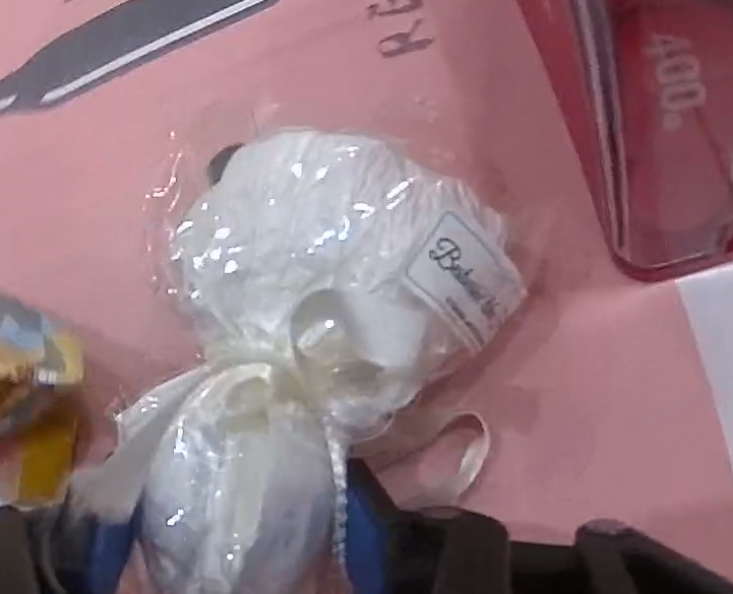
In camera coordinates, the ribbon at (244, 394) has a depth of 0.11 m.
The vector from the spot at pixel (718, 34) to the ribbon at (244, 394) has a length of 0.09 m.
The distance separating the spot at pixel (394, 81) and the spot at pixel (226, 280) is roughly 0.11 m.
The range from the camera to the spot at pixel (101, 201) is 0.24 m.
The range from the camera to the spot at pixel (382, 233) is 0.12 m.
